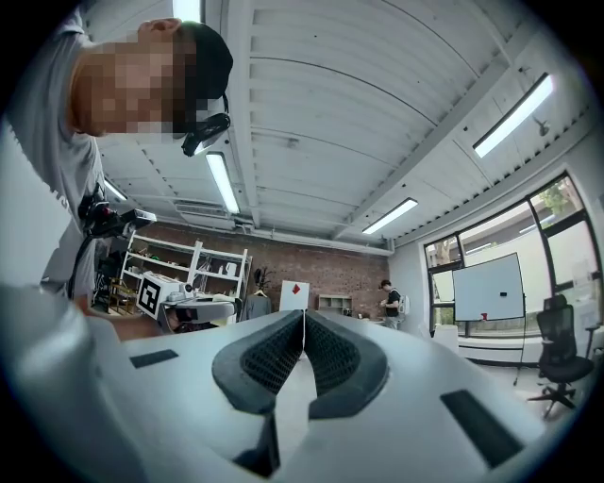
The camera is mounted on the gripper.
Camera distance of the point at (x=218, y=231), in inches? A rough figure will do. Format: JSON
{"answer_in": 129}
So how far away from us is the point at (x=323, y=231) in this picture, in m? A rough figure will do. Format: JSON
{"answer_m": 3.72}
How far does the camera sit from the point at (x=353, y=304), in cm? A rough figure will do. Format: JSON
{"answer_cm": 338}
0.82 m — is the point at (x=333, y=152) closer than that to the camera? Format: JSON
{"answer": false}
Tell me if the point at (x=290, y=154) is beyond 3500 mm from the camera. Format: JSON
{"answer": false}
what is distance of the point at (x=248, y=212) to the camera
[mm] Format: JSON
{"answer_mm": 3101}
